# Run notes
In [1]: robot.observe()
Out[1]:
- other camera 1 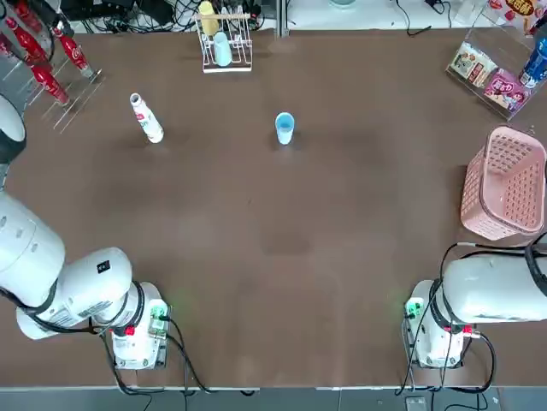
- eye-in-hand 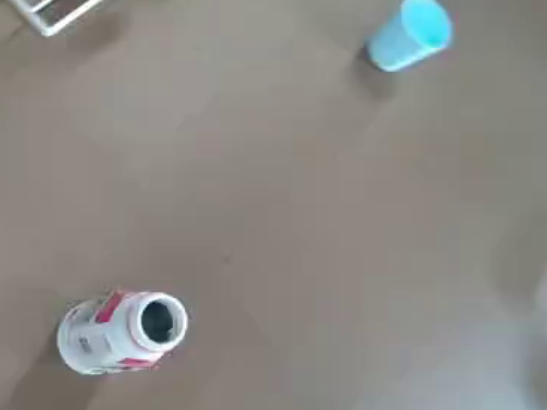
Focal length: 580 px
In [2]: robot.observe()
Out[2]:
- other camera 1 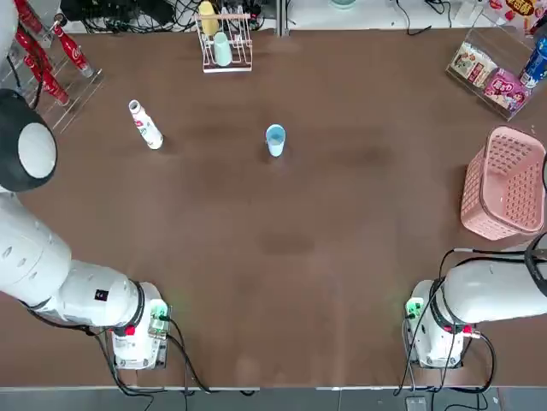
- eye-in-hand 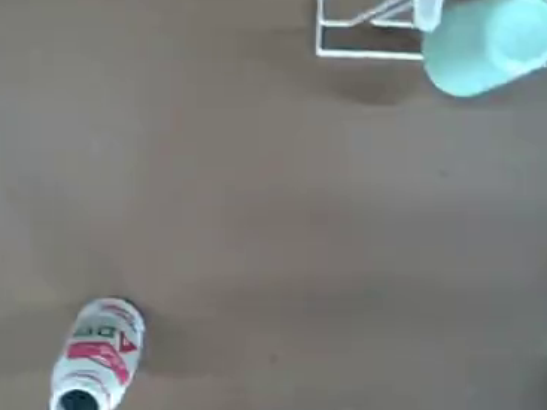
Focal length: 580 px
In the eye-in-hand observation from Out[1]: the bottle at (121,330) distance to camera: 0.381 m.
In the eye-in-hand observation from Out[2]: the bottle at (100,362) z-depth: 0.401 m.
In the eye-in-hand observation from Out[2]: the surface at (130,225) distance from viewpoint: 0.551 m.
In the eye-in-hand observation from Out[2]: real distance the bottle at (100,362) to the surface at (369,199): 0.309 m.
